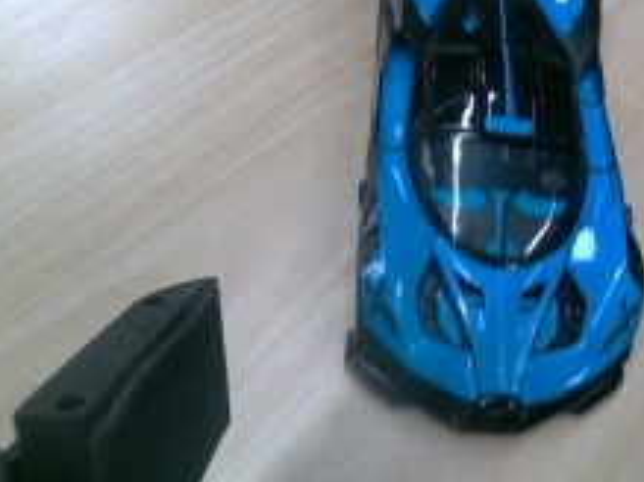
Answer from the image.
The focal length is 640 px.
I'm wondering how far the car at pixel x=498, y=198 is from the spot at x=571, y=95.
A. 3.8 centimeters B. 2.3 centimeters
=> A
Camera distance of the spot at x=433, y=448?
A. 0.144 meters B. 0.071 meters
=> A
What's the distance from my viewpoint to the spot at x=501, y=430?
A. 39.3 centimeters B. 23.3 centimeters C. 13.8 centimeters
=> C
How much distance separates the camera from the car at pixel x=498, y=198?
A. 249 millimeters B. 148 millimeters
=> B
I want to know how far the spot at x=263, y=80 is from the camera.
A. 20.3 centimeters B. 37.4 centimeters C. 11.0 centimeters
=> A
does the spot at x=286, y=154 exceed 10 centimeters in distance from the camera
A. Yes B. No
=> A
